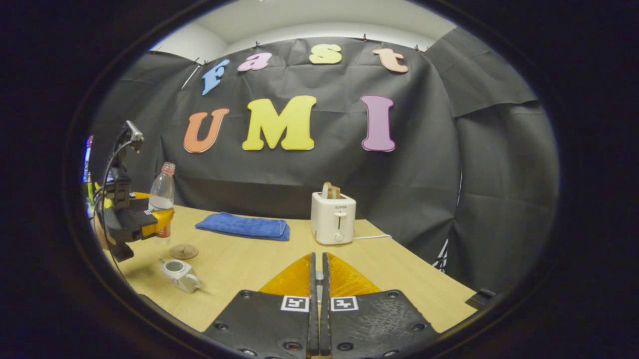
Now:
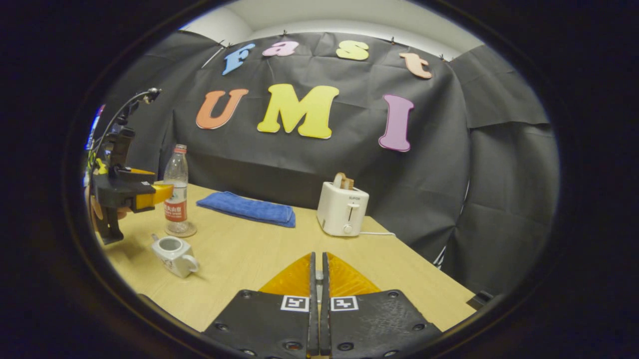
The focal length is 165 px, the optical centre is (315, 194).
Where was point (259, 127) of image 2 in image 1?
[244, 146]
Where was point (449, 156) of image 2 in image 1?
[437, 149]
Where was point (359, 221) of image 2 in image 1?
[349, 228]
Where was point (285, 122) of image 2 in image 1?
[268, 138]
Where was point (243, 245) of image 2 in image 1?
[240, 262]
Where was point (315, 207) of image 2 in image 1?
[309, 217]
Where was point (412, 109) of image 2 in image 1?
[391, 107]
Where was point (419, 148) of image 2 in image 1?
[405, 145]
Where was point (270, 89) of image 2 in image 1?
[249, 105]
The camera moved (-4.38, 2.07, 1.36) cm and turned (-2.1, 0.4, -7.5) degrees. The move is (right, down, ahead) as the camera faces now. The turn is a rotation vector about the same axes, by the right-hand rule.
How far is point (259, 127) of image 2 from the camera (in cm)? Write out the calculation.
Match in image 1: (244, 146)
Lens distortion: too large to triangulate
Depth ≈ 65.5 cm
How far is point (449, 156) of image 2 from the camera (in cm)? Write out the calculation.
Match in image 1: (437, 149)
Lens distortion: too large to triangulate
Depth ≈ 56.9 cm
